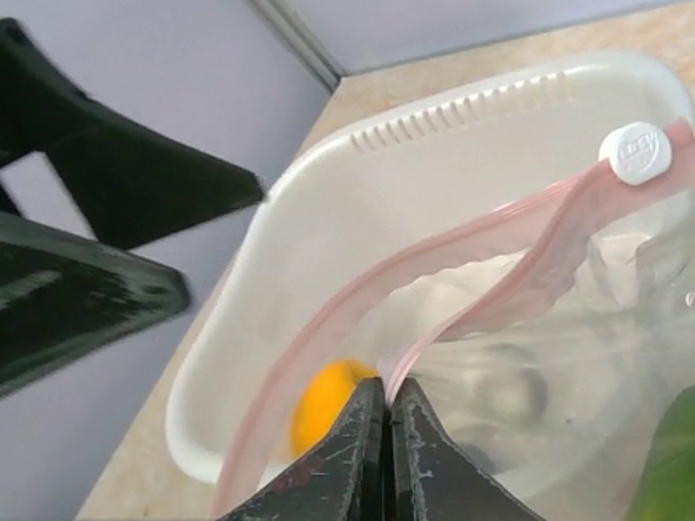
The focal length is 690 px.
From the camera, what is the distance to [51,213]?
820 mm

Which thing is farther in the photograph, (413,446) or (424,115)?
(424,115)

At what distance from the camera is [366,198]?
1.875 feet

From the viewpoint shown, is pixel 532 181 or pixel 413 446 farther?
pixel 532 181

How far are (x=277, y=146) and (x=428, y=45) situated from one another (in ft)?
0.826

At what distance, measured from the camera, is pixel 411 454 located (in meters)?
0.099

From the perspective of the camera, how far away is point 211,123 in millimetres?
922

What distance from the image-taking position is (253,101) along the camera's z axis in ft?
3.155

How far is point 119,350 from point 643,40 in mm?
666

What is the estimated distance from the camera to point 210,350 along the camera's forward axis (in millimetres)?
510

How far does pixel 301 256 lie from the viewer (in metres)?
0.572

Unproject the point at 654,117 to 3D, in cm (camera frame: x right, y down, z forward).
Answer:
(17.0, -7.9, 37.2)

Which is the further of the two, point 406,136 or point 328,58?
point 328,58

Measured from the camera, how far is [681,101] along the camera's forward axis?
34.2 centimetres

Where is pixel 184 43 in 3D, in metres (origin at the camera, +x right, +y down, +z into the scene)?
(-0.200, -0.268, 0.895)

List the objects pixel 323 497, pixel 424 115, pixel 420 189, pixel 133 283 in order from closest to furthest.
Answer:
pixel 323 497 < pixel 133 283 < pixel 424 115 < pixel 420 189

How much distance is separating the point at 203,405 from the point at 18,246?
1.041 feet

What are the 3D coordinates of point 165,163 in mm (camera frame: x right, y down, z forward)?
(-70, -37, 280)

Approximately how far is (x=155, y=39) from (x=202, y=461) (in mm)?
601

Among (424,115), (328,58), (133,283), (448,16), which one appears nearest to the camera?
(133,283)

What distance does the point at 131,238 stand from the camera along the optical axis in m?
0.296

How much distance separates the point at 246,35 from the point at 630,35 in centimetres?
51.3
